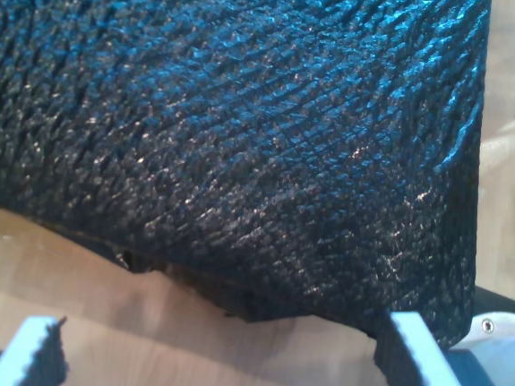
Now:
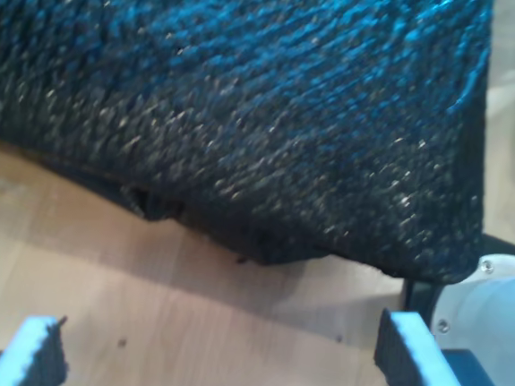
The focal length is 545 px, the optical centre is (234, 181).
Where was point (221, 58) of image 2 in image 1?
[198, 118]
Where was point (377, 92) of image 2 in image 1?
[360, 151]
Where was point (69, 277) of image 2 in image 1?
hidden
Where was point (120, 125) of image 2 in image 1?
[94, 185]
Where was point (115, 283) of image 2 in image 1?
[97, 339]
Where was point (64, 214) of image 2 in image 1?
[48, 267]
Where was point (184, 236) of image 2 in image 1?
[170, 290]
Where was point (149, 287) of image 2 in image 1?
[131, 343]
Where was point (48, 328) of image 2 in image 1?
on the gripper
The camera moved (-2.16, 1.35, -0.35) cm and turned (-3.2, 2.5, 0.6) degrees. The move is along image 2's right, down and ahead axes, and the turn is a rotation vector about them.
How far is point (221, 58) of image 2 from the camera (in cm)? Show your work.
Same point in image 1: (198, 118)
Lens distortion: small
Corrected for the turn = (198, 118) rotated by (3.2, -2.5, -0.6) degrees = (173, 87)
Parallax in x = 173 - 221 = -48 px
Pixels from centre = 173 - 234 = -61 px
Depth = (focal length * move right - pixels from centre * move ahead) / parallax = (545 * (-2.16) - (-61) * (-0.35)) / (-48) = (-1177.2 - 21.35) / (-48) = -1198.55 / (-48) = 25.0 cm
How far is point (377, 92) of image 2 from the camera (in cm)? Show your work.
Same point in image 1: (360, 151)
Lens distortion: small
Corrected for the turn = (360, 151) rotated by (3.2, -2.5, -0.6) degrees = (335, 120)
Parallax in x = 335 - 377 = -42 px
Pixels from centre = 335 - 234 = 101 px
Depth = (focal length * move right - pixels from centre * move ahead) / parallax = (545 * (-2.16) - 101 * (-0.35)) / (-42) = (-1177.2 - (-35.35)) / (-42) = -1141.85 / (-42) = 27.2 cm
